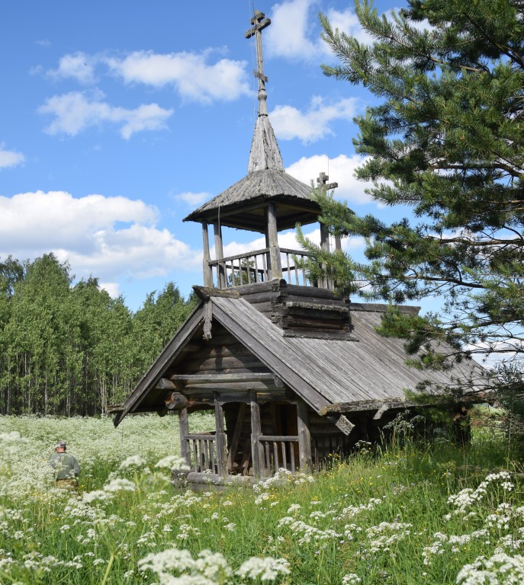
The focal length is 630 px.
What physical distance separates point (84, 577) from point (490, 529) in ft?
12.6

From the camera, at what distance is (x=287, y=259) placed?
13914 millimetres

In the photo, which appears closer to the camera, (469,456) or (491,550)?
(491,550)

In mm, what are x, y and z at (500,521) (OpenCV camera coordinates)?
(1968, 1889, 5207)

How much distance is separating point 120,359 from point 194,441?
2682 cm

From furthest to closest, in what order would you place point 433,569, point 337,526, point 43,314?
point 43,314, point 337,526, point 433,569

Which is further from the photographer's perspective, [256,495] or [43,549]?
[256,495]

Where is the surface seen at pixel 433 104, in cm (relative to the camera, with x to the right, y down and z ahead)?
(200, -219, 735)

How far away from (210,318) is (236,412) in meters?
3.64

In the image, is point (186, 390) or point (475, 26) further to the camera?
point (186, 390)

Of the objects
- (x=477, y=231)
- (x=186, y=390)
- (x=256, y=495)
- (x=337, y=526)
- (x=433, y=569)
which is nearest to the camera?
(x=433, y=569)

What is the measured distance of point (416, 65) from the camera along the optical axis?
8.24 metres

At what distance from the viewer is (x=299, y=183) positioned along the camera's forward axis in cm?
1530

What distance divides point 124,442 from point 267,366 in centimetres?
860

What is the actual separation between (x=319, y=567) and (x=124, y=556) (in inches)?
66.5

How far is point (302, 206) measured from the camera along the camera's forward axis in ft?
47.0

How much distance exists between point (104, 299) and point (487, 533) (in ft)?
183

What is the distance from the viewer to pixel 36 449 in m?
16.8

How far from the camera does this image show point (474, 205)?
7.48 metres

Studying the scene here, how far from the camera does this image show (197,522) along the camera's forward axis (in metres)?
6.88

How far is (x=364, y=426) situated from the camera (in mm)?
12836

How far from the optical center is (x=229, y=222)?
15578 mm

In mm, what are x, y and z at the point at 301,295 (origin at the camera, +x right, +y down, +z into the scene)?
(890, 77, 14172)
